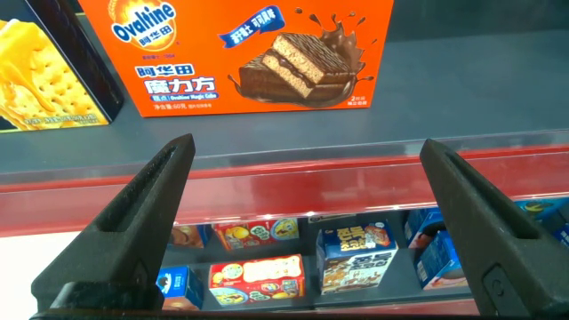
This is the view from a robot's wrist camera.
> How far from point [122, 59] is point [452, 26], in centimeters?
27.6
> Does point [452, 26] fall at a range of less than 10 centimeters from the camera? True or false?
false
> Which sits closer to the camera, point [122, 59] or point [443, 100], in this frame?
point [122, 59]
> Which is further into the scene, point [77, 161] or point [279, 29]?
point [77, 161]
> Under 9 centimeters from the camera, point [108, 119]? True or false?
false
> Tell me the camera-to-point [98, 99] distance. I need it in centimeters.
19.7
